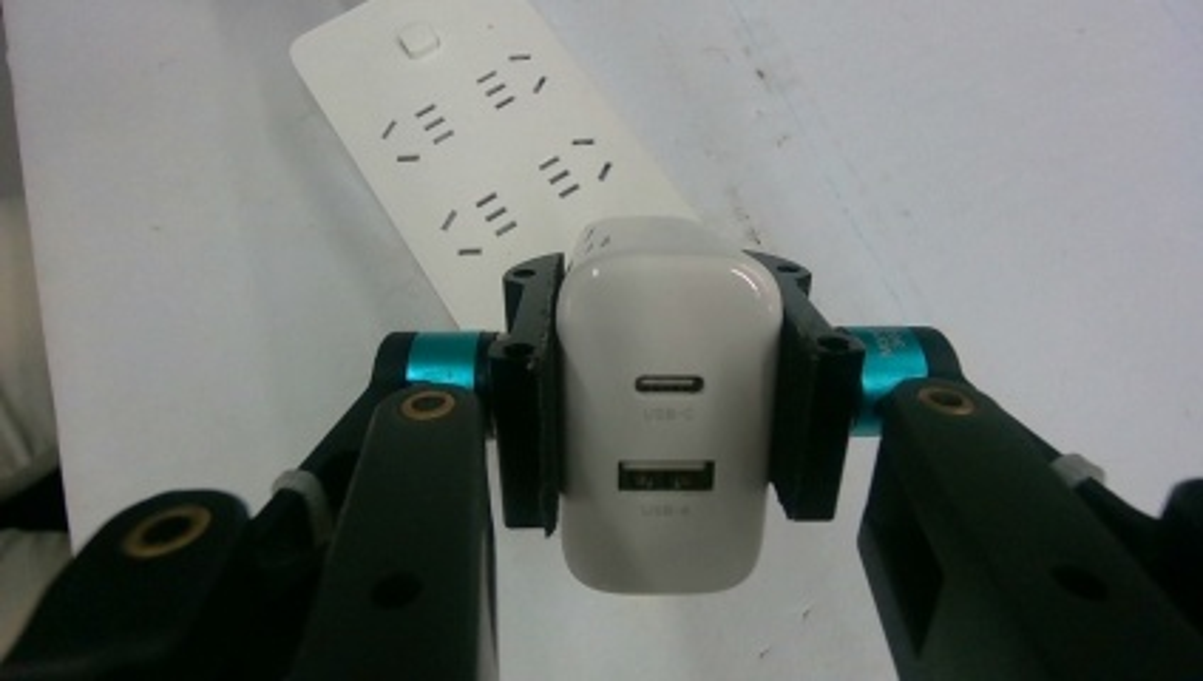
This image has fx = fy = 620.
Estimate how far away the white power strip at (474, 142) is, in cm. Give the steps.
Real size ≈ 8.5 cm
Endpoints: (381, 203), (582, 74)
Apparent size = √((582 - 381)² + (203 - 74)²) = 239 px
Depth = focal length × real size / apparent size = 620 × 8.5 / 239 = 22.1 cm
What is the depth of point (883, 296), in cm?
23.1
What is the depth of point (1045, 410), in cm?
22.0
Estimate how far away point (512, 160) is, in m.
0.213
